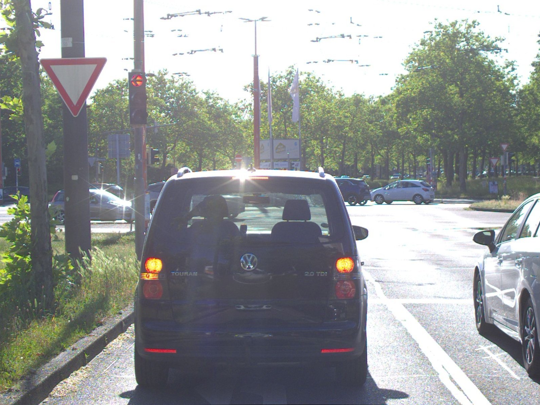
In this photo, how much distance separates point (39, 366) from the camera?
28.7ft

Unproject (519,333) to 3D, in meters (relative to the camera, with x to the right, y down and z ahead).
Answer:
(2.14, 1.12, 9.91)

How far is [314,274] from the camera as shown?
314 inches

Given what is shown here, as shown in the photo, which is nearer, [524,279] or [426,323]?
[524,279]

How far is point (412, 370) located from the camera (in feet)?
31.6

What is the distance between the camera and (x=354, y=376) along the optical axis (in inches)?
333

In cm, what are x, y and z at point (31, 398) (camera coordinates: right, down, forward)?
(-156, 128, 761)

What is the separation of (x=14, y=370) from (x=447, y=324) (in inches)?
221

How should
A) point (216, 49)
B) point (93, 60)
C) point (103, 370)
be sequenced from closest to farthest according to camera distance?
point (103, 370), point (93, 60), point (216, 49)

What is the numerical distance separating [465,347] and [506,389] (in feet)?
7.50

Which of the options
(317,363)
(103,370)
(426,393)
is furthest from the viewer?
(103,370)

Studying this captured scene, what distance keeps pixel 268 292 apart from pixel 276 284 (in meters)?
0.09

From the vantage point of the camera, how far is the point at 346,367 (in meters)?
8.45

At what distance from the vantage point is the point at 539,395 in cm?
842

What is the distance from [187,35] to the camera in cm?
4064

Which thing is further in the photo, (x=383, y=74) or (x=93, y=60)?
(x=383, y=74)

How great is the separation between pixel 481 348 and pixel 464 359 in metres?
0.83

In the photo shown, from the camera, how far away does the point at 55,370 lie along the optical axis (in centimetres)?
868

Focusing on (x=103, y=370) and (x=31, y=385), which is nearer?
(x=31, y=385)

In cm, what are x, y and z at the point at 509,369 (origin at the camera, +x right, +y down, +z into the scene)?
(197, 136, 948)

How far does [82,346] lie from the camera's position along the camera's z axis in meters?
10.0

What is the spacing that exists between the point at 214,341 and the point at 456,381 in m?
2.14

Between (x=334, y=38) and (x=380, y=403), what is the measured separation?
23045mm
